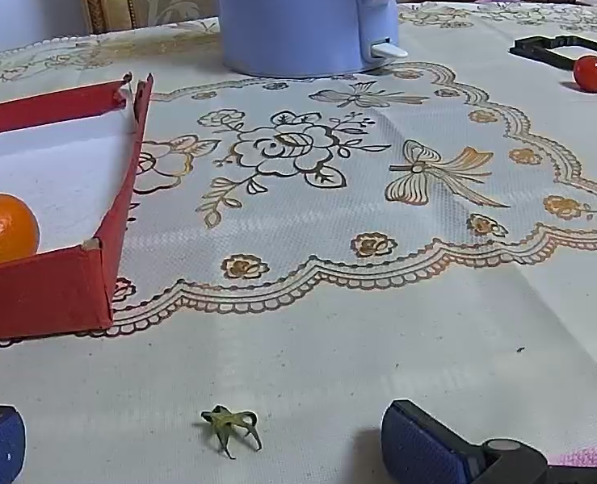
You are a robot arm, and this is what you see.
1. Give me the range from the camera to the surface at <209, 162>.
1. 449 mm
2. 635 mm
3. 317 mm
3
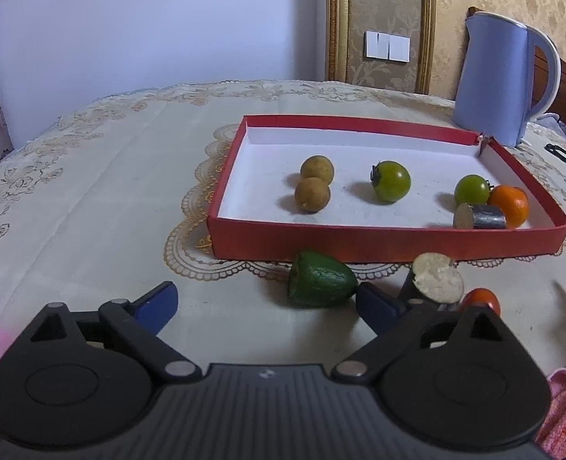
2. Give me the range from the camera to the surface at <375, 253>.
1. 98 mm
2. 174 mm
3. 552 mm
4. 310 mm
2
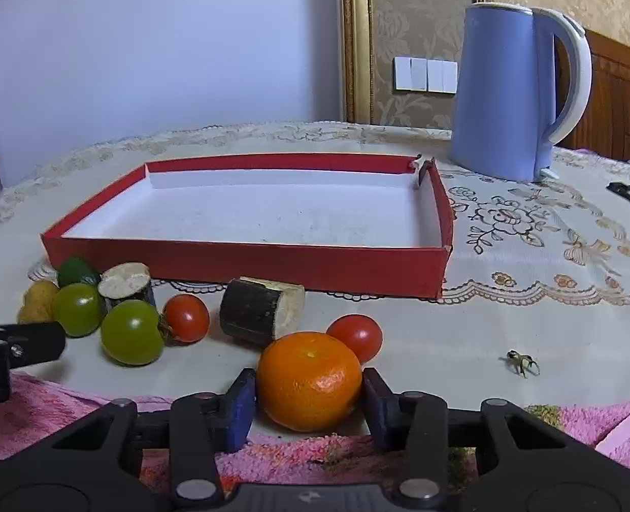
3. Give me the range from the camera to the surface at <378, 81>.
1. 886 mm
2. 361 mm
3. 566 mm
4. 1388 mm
1
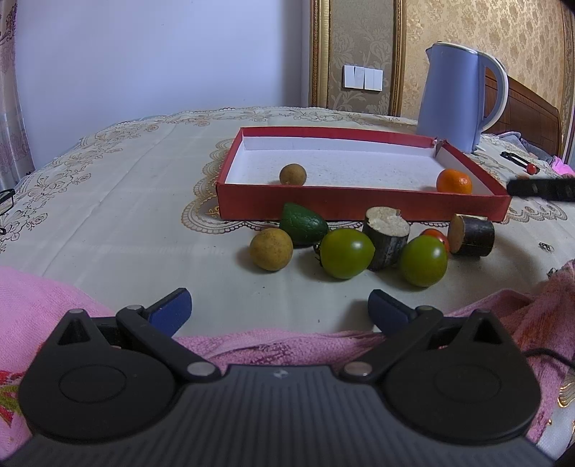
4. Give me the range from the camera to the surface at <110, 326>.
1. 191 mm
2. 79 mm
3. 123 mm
2
